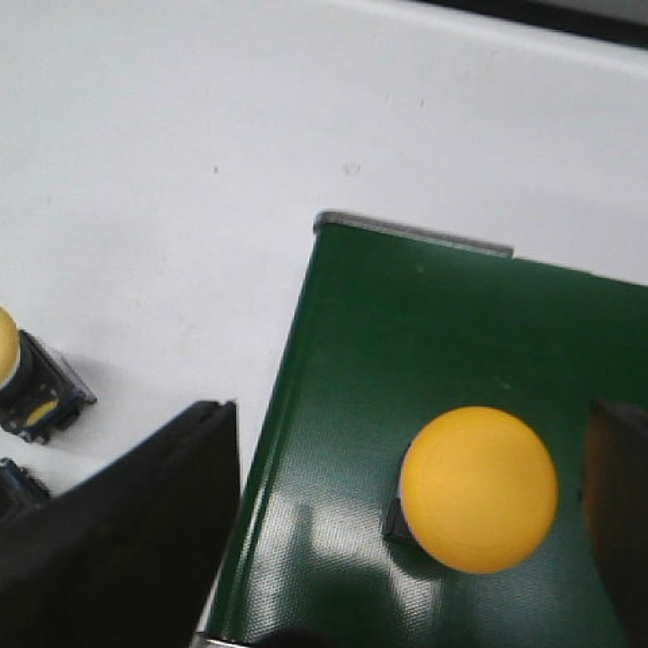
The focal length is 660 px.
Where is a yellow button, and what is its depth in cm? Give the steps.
Position in the image: (479, 486)
Edges: (479, 407), (479, 573)
Size in pixels = 573 - 407 = 166 px
True size ≈ 4.0 cm
Distance = focal length * true size / size in pixels = 660 * 4.0 / 166 = 15.9 cm
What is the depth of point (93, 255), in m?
0.326
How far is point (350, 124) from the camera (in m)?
0.361
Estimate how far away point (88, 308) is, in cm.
31.6
